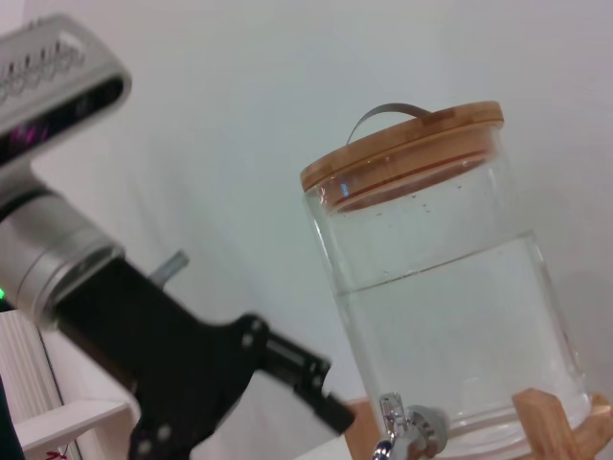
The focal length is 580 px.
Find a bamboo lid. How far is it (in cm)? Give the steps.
Position in the image: (424, 149)
Opposite edges: (300, 181), (501, 114)
Apparent size = √((501 − 300)² + (181 − 114)²) = 212 px
Physical size ≈ 13.8 cm
Depth = focal length × physical size / apparent size = 580 × 13.8 / 212 = 37.8 cm
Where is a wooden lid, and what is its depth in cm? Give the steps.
Position in the image: (426, 128)
Opposite edges: (393, 125), (410, 173)
Apparent size = √((410 − 393)² + (173 − 125)²) = 51 px
Physical size ≈ 3.1 cm
Depth = focal length × physical size / apparent size = 580 × 3.1 / 51 = 35.3 cm
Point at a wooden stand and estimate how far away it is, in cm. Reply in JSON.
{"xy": [552, 440], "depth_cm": 32.9}
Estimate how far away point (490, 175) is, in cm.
37.2
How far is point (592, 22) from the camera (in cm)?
45.9
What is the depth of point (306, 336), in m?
0.820
